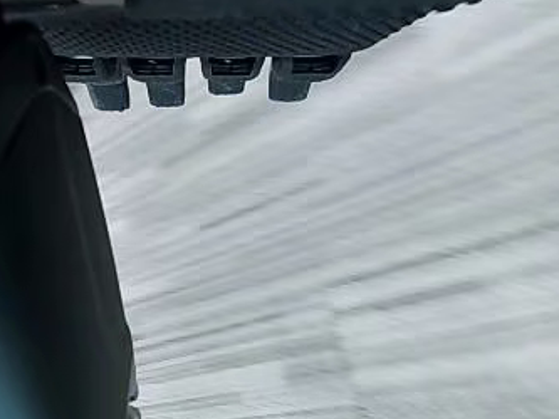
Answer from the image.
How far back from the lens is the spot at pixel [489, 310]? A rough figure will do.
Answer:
58 centimeters
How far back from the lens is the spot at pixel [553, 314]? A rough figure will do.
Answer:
55 centimeters
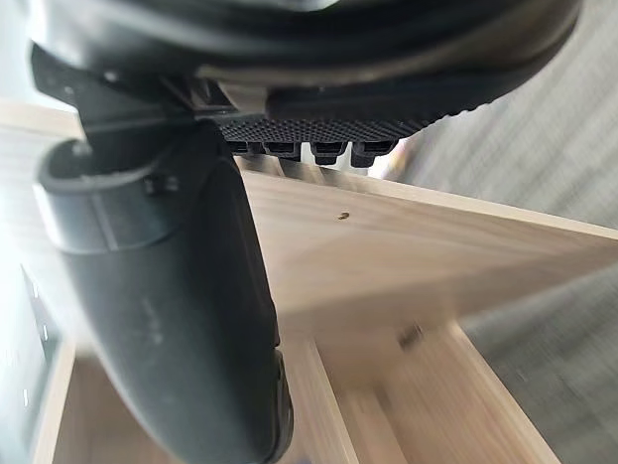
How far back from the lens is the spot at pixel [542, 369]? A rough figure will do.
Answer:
59 centimeters
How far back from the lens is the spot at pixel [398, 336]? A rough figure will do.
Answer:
51 centimeters
